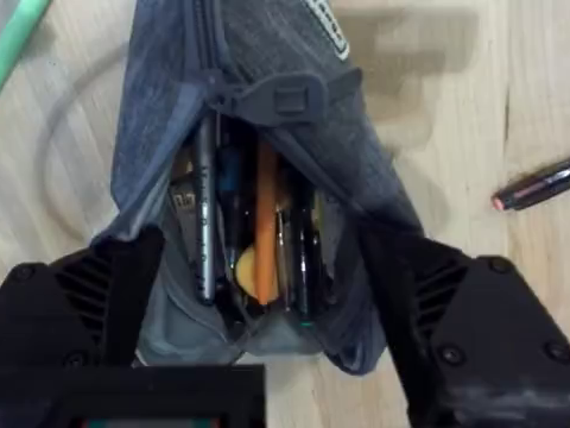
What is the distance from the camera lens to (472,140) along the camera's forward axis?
0.251m

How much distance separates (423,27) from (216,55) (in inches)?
4.41

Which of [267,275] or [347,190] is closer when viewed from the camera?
[347,190]

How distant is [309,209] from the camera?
23.1 centimetres

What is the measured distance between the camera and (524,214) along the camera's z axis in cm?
27.1

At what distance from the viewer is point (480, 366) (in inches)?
4.21

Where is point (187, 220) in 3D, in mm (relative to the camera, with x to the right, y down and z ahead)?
(-54, 4, 234)

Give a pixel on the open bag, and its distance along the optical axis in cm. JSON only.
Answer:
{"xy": [265, 131], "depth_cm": 19.0}

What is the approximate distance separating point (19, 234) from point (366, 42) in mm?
232

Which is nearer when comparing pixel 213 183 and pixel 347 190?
pixel 347 190

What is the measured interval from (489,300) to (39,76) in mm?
233

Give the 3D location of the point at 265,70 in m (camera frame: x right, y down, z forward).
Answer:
(-0.009, -0.061, 0.185)

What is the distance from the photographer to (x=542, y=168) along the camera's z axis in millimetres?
259

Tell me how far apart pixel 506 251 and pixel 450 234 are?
0.039m

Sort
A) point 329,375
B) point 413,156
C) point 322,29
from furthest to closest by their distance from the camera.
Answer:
point 329,375, point 413,156, point 322,29

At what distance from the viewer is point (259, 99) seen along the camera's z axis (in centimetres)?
18.2

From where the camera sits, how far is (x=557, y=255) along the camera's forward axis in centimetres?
28.4

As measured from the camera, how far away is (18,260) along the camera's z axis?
0.266 m
